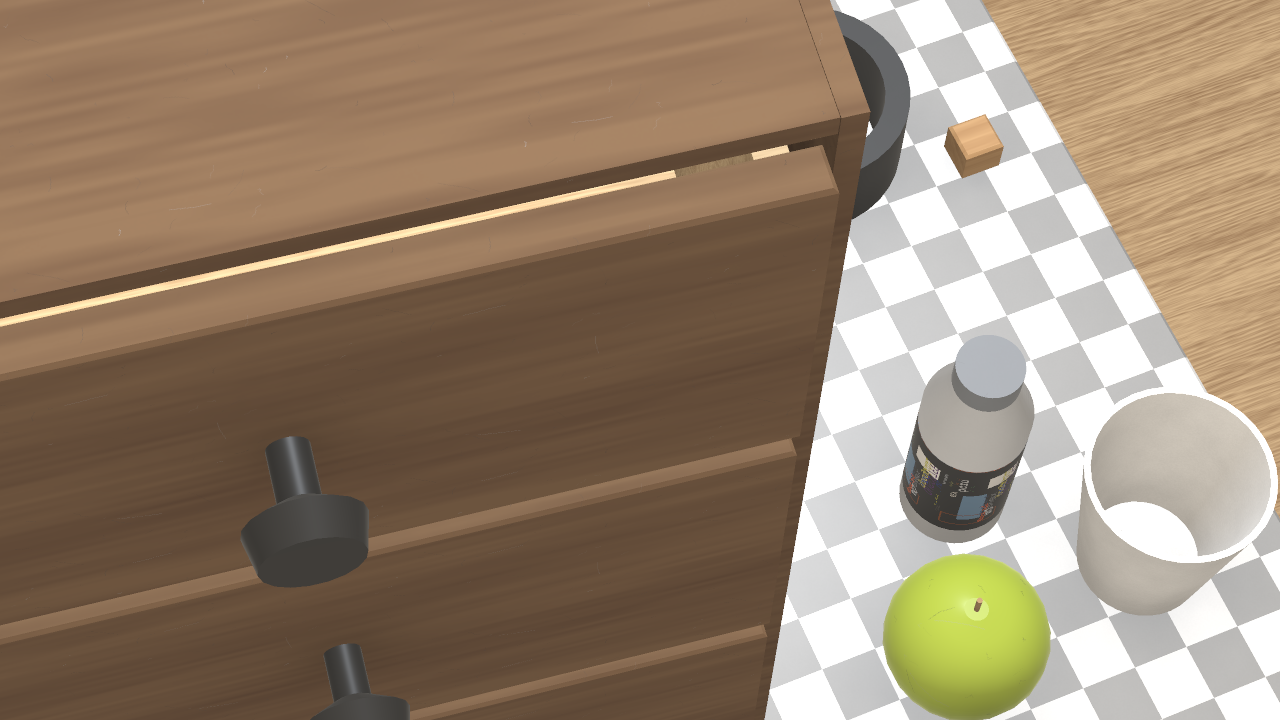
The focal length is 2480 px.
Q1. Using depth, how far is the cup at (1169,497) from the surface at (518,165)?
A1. 712 mm

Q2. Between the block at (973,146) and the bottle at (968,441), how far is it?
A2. 216 mm

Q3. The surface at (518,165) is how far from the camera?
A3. 495 mm

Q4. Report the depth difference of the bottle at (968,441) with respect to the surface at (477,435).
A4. 504 mm

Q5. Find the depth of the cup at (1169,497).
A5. 1146 mm

